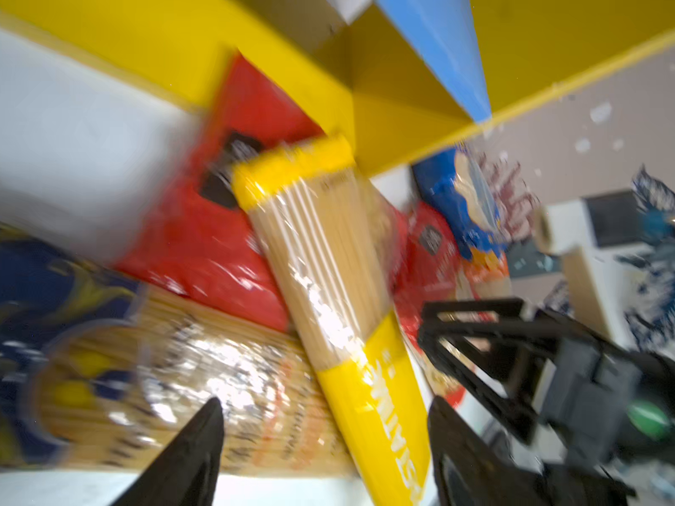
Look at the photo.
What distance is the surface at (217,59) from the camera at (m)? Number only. 0.203
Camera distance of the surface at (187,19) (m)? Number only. 0.191
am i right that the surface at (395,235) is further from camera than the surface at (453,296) No.
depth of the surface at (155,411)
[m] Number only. 0.124
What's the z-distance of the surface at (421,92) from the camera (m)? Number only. 0.267
